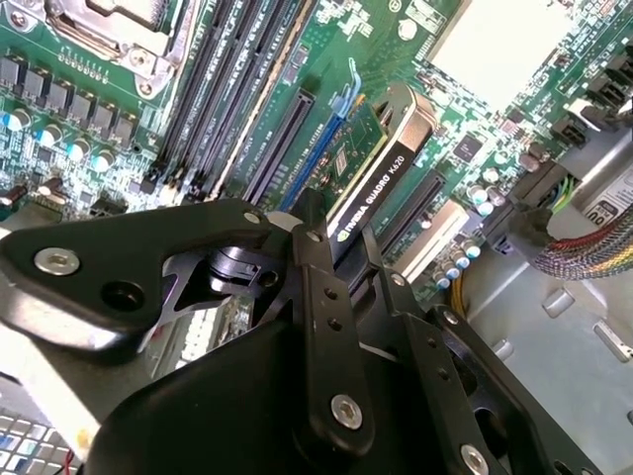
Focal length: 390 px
Question: The gpu seen at <381, 163> — depth in millimeters? Use a full sentence.
Answer: The distance between the lens and the gpu seen at <381, 163> is 130 mm.

Question: What's the camera depth reading for pixel <599, 243> in millimeters? Use a full sentence.
Answer: Seen from the camera, pixel <599, 243> lies at a depth of 144 mm.

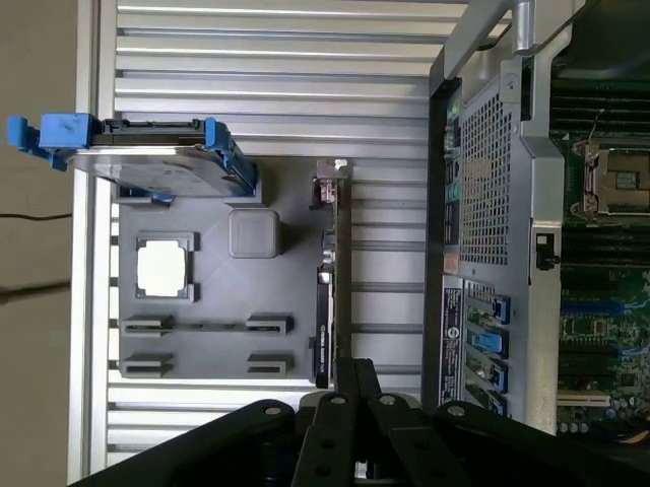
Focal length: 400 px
Question: The GPU seen at <331, 274> — depth in millimeters? Use a full sentence.
Answer: The distance between the lens and the GPU seen at <331, 274> is 303 mm.

Question: What's the camera depth reading for pixel <334, 129> in millimeters? Use a full sentence.
Answer: Seen from the camera, pixel <334, 129> lies at a depth of 380 mm.

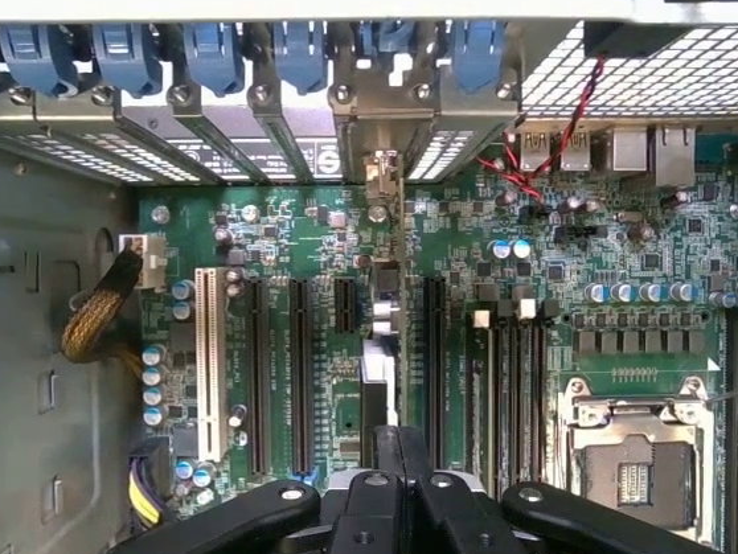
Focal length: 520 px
Question: The gpu seen at <381, 356> — depth in millimeters? Use a full sentence.
Answer: The distance between the lens and the gpu seen at <381, 356> is 177 mm.

Question: What's the camera depth reading for pixel <302, 439> in millimeters? Use a full sentence.
Answer: Seen from the camera, pixel <302, 439> lies at a depth of 235 mm.

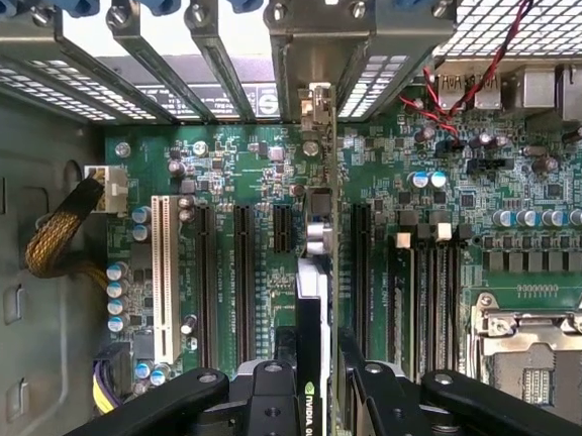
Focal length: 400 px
Question: The gpu seen at <313, 343> — depth in millimeters? Use a full sentence.
Answer: The distance between the lens and the gpu seen at <313, 343> is 145 mm.

Question: What's the camera depth reading for the green motherboard seen at <235, 164> in millimeters? Use a full sentence.
Answer: Seen from the camera, the green motherboard seen at <235, 164> lies at a depth of 209 mm.

